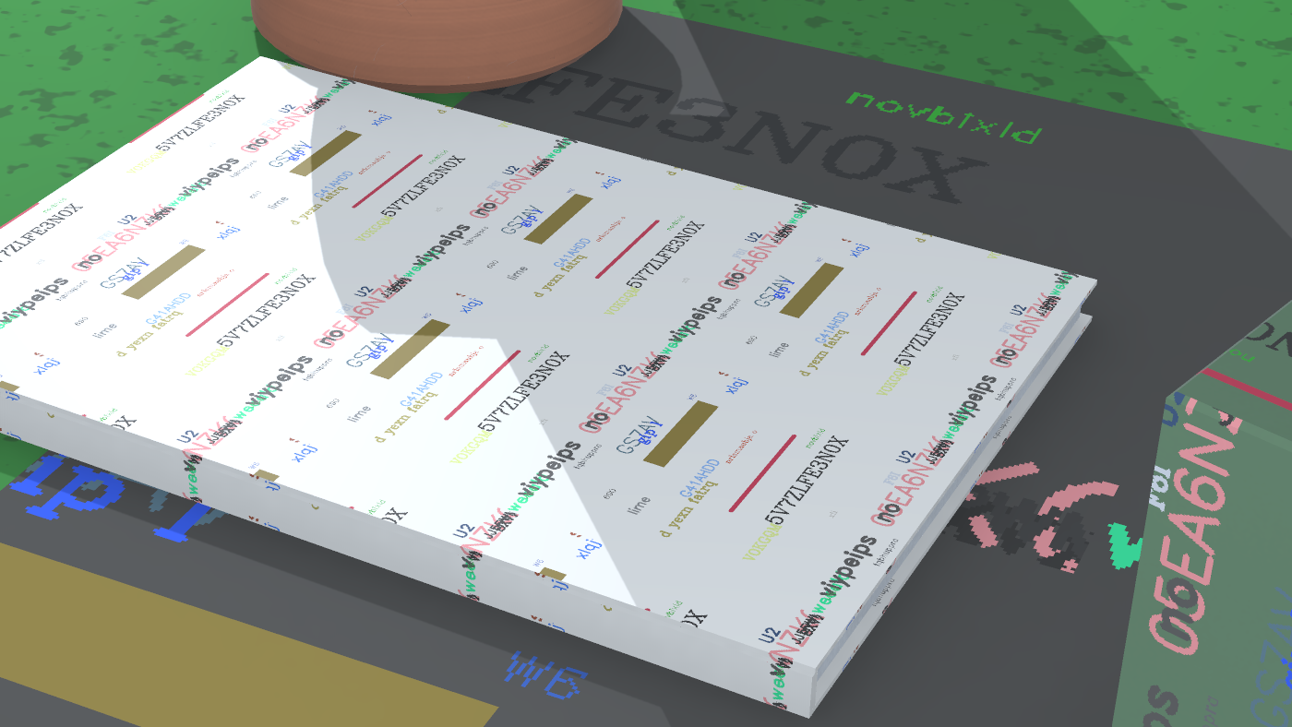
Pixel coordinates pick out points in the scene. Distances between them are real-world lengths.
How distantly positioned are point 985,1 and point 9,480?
0.910 feet

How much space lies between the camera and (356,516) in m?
0.399

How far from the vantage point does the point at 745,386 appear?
17.01 inches

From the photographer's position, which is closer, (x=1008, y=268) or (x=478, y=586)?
(x=478, y=586)

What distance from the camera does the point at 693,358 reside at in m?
0.439

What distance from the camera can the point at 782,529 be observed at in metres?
0.397

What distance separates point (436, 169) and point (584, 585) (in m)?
0.138

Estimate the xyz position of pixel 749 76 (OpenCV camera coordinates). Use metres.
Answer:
(0.023, -0.064, 0.555)

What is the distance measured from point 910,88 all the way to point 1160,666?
0.271 m

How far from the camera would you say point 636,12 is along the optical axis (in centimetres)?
58.2

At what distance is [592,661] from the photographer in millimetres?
383

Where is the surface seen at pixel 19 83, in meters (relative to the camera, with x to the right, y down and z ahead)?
(-0.138, -0.062, 0.544)

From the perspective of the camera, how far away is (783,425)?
0.422 metres

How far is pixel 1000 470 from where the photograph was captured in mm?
428

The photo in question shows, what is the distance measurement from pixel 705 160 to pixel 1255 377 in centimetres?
24.8

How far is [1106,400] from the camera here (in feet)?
1.467

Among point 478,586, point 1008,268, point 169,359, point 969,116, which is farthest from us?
point 969,116

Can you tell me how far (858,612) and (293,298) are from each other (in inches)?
5.16

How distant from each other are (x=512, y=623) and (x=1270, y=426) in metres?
0.150

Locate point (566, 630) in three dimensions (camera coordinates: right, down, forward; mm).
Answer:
(-13, 42, 388)

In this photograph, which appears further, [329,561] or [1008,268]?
[1008,268]

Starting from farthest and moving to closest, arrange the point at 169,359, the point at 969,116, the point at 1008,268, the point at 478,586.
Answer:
the point at 969,116, the point at 1008,268, the point at 169,359, the point at 478,586
